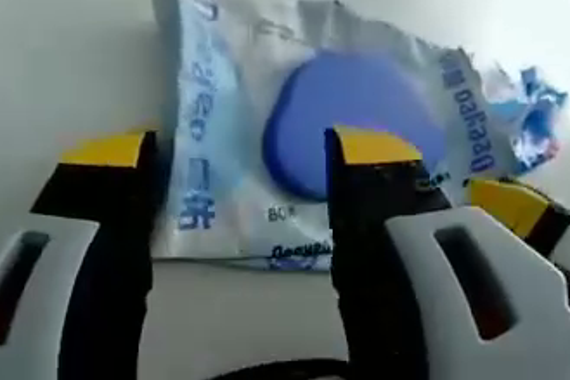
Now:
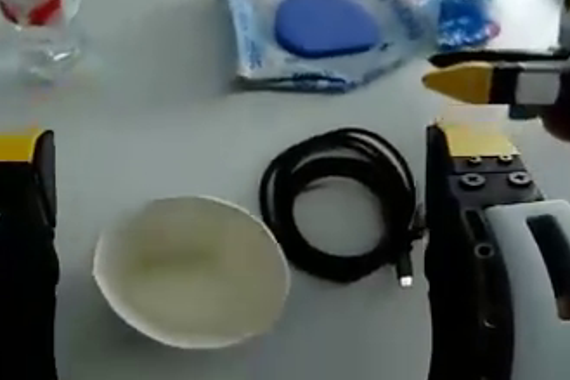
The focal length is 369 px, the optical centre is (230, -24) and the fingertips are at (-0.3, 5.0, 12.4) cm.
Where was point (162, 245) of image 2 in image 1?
out of view
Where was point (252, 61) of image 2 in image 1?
[192, 214]
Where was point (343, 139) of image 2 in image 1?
[333, 371]
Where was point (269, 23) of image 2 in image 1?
[259, 116]
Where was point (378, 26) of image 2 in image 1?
[438, 138]
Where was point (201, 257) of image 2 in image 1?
out of view
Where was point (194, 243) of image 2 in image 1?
out of view
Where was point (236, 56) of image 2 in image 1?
[164, 199]
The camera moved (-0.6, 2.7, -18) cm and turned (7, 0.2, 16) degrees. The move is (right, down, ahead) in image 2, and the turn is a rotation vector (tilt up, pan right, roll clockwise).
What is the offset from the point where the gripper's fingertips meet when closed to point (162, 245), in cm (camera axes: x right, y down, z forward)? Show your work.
Same point in image 1: out of view, so can't triangulate
Depth ~ 13.2 cm
Right of the camera ~ -3.1 cm
Down from the camera ~ 12.1 cm
Offset = (right, down, depth) - fingertips = (-3.1, 12.1, 13.2) - (-0.3, 5.0, 12.4) = (-2.8, 7.1, 0.8) cm
Between the fingers? no
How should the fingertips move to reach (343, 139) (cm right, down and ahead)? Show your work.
Same point in image 1: (333, 371)
Lens distortion: too large to triangulate
Depth ~ 24.0 cm
Right of the camera ~ 8.3 cm
Down from the camera ~ 11.8 cm
Offset = (right, down, depth) - fingertips = (8.3, 11.8, 24.0) - (-0.3, 5.0, 12.4) = (8.6, 6.8, 11.6) cm
Between the fingers? no
